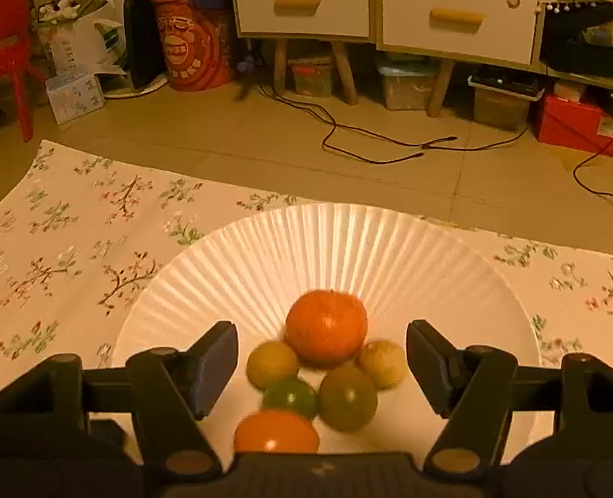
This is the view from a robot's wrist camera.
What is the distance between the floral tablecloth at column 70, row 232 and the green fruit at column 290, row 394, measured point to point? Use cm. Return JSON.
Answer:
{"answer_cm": 25.8}
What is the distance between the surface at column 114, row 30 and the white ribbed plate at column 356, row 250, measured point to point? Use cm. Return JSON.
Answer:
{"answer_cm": 154.4}
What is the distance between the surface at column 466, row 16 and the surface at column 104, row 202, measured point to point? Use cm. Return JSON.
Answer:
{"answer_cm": 87.2}
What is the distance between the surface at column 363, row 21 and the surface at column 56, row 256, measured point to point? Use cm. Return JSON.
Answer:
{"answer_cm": 91.6}
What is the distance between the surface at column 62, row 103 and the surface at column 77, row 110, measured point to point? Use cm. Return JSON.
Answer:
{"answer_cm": 6.0}
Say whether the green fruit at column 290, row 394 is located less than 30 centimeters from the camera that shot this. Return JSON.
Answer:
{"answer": true}
